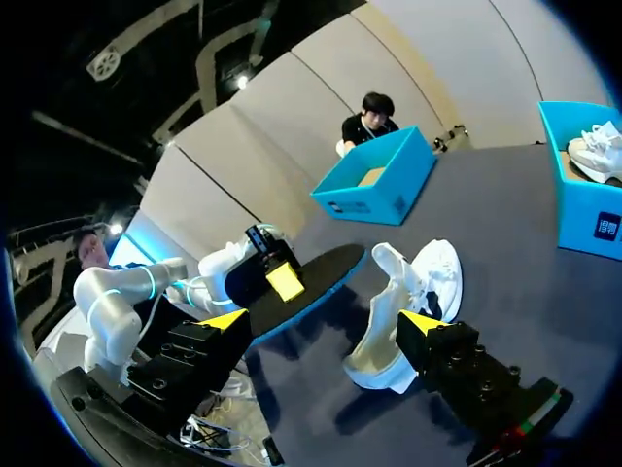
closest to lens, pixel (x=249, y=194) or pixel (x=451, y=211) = pixel (x=451, y=211)
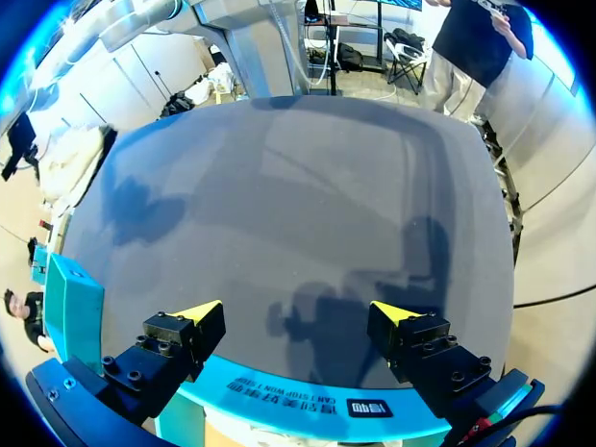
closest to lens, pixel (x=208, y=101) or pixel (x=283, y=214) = pixel (x=283, y=214)
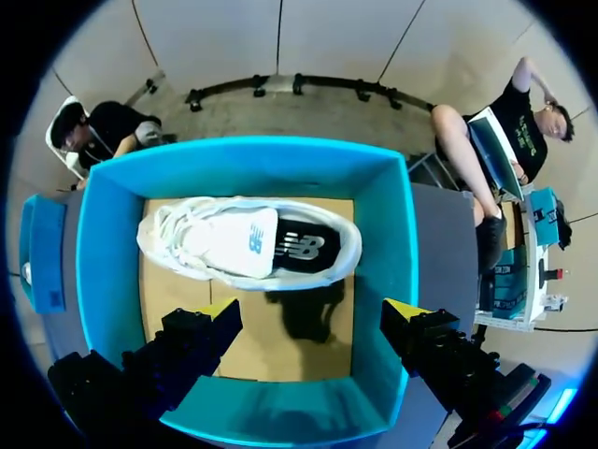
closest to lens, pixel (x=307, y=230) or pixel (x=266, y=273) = pixel (x=266, y=273)
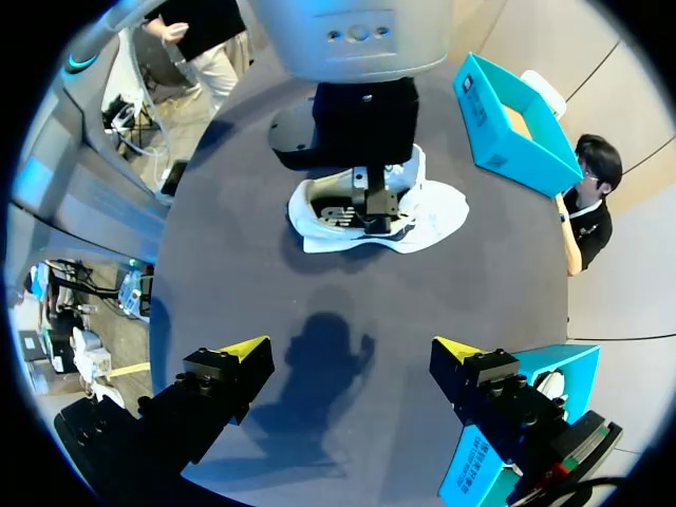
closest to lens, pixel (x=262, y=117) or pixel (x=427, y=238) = pixel (x=427, y=238)
